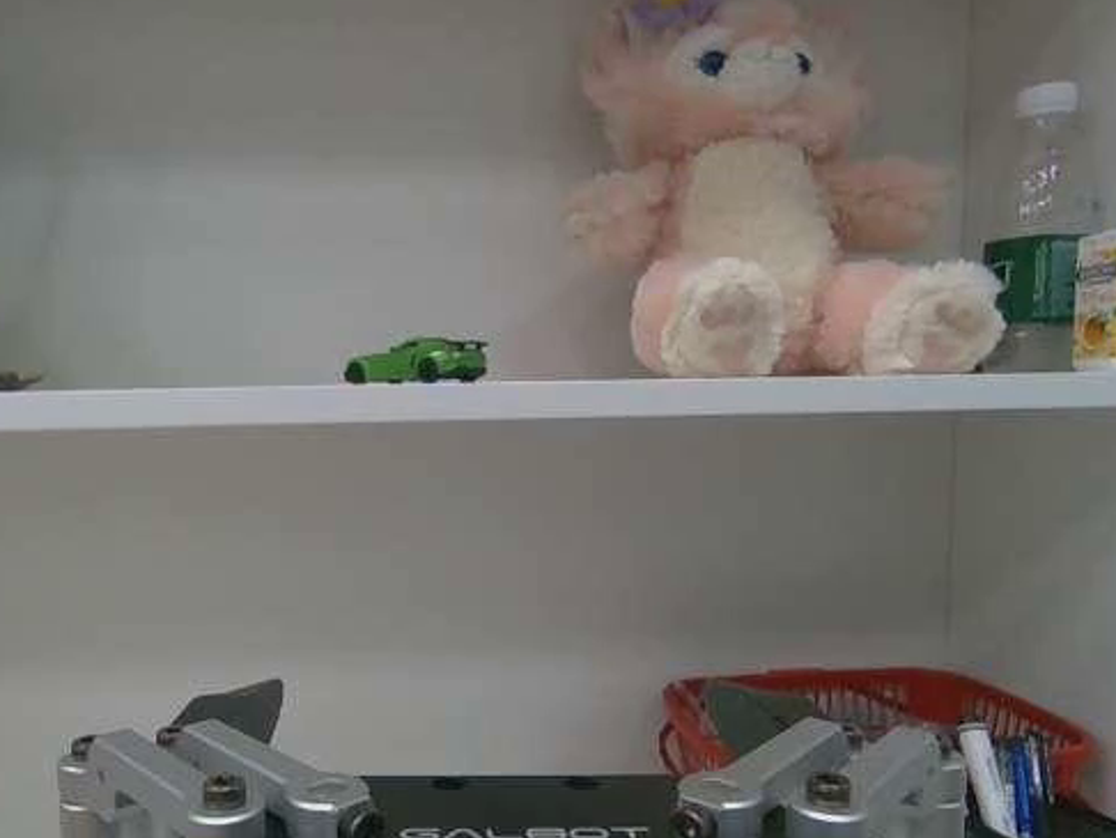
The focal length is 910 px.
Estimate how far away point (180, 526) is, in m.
0.67
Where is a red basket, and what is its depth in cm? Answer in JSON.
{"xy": [871, 696], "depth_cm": 72.2}
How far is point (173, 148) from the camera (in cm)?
64.2
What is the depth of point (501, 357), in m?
0.68
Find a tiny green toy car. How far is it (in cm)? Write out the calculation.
Pixel: (428, 357)
Edge pixels: (352, 360), (485, 360)
Size in pixels = 485 − 352 = 133 px
Real size ≈ 7.4 cm
Depth = focal length × real size ÷ size in pixels = 910 × 7.4 ÷ 133 = 50.6 cm
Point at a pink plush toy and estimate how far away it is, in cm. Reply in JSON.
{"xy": [733, 104], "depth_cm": 55.4}
